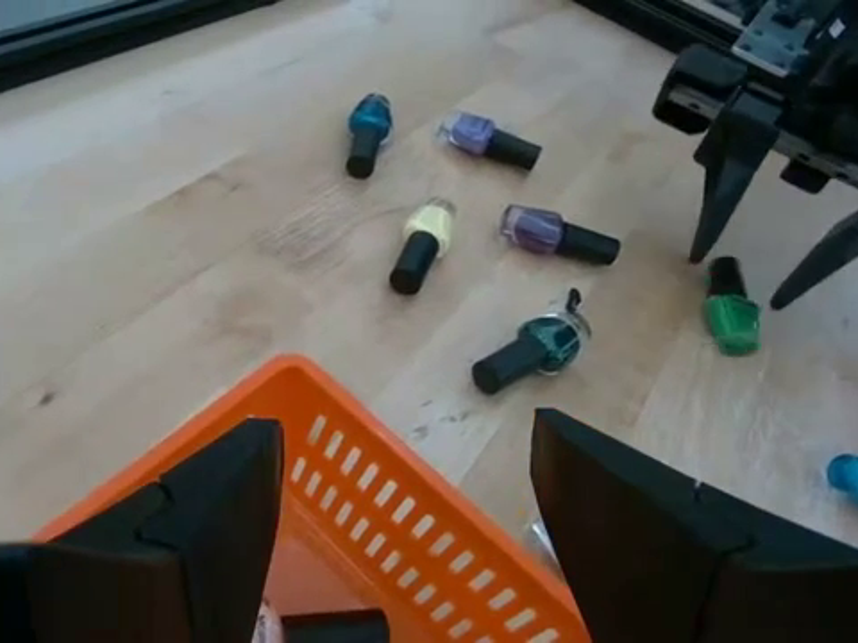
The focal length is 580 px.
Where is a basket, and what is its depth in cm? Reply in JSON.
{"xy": [388, 545], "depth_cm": 18.1}
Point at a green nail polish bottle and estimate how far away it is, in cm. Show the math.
Pixel: (730, 309)
Endpoints: (705, 306), (758, 306)
Span in the image = 758 - 705 = 53 px
Actual span ≈ 2.6 cm
Depth = focal length × actual span / span in the image = 580 × 2.6 / 53 = 28.5 cm
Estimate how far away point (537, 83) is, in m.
0.43
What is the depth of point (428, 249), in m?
0.28
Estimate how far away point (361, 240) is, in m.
0.29
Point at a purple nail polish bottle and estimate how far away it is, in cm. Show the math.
Pixel: (535, 229)
Endpoints: (500, 224), (618, 245)
Span in the image = √((618 - 500)² + (245 - 224)²) = 120 px
Actual span ≈ 6.4 cm
Depth = focal length × actual span / span in the image = 580 × 6.4 / 120 = 30.9 cm
